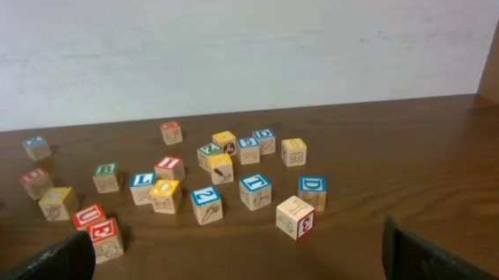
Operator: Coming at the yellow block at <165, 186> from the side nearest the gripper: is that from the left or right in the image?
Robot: right
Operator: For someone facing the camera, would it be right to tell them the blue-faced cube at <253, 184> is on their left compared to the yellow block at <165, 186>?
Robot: yes
